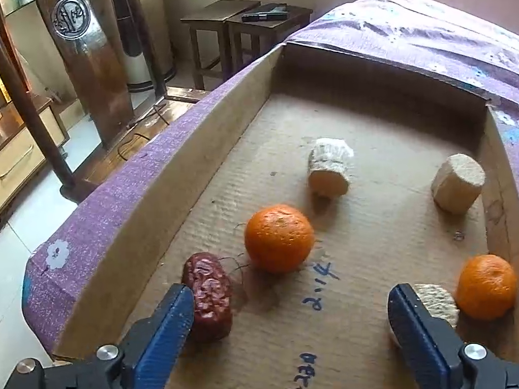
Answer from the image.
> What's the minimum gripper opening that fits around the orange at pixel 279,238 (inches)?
I'd say 1.4 in.
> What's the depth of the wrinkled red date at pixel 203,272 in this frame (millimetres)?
It's about 136 mm away.
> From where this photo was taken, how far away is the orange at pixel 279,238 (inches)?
5.8 in or so.
